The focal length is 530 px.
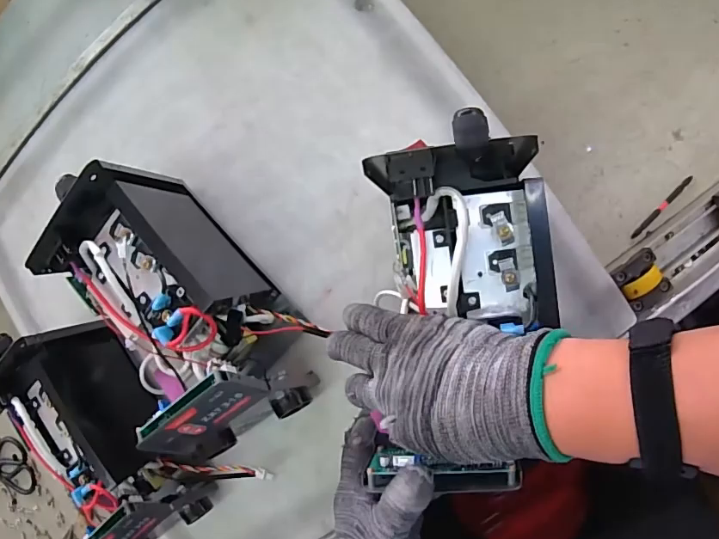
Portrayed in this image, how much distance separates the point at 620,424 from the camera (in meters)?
0.214

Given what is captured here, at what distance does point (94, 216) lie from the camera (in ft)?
1.325

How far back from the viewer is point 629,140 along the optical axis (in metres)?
0.520

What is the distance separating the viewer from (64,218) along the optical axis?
15.31 inches

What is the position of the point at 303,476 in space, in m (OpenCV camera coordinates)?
(-0.064, 0.215, 0.524)

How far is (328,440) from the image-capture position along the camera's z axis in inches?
20.35

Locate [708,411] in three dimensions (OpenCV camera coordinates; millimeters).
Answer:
(148, 59, 183)

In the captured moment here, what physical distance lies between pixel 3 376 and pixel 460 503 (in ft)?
2.688

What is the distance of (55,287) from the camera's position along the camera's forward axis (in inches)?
22.47

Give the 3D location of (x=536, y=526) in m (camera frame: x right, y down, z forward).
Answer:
(0.284, 0.425, 0.763)

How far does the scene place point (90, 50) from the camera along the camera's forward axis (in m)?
0.543

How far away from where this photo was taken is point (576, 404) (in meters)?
0.233

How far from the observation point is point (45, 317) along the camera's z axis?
0.570 metres

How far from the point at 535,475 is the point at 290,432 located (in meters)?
0.533

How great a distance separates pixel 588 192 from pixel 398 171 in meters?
0.290
